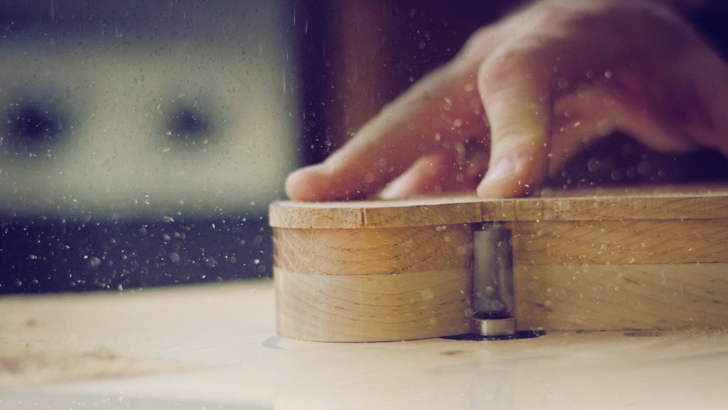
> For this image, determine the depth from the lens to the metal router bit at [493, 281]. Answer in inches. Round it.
About 14 inches from the camera.
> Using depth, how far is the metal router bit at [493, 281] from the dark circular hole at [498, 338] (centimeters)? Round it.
My estimate is 2 centimeters.
